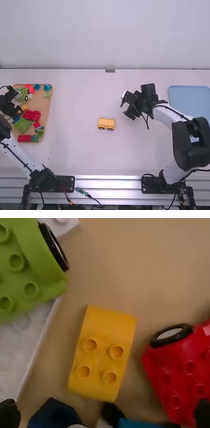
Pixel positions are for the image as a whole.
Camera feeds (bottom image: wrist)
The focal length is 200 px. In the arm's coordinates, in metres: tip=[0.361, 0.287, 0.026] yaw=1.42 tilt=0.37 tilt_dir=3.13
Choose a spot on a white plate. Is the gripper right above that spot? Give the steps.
White plate: pixel (11, 353)
Where the gripper would land: (108, 391)
Error right in the image ≈ -0.063 m
Error up in the image ≈ 0.023 m
Image right, in the arm's axes = (cos(yaw), sin(yaw)) = (cos(1.42), sin(1.42)) = (0.150, 0.989)
Image up, in the arm's axes = (-sin(yaw), cos(yaw)) = (-0.989, 0.150)
Move = error right × image right + error up × image up = -0.063 × (0.150, 0.989) + 0.023 × (-0.989, 0.150) = (-0.032, -0.059) m
New position = tip + move = (0.361, 0.287) + (-0.032, -0.059) = (0.329, 0.228) m
Length of the move = √((-0.032)² + (-0.059)²) = 0.067 m
Lined up (within 0.02 m)? 0.067 ≥ 0.02, so no
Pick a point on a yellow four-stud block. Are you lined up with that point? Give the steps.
Yellow four-stud block: pixel (103, 353)
Where the gripper would land: (108, 391)
Error right in the image ≈ -0.003 m
Error up in the image ≈ 0.024 m
Image right, in the arm's axes = (cos(yaw), sin(yaw)) = (cos(1.42), sin(1.42)) = (0.150, 0.989)
Image up, in the arm's axes = (-sin(yaw), cos(yaw)) = (-0.989, 0.150)
Move = error right × image right + error up × image up = -0.003 × (0.150, 0.989) + 0.024 × (-0.989, 0.150) = (-0.024, 0.001) m
New position = tip + move = (0.361, 0.287) + (-0.024, 0.001) = (0.337, 0.288) m
Length of the move = √((-0.024)² + 0.001²) = 0.024 m
Lined up (within 0.02 m)? 0.024 ≥ 0.02, so no
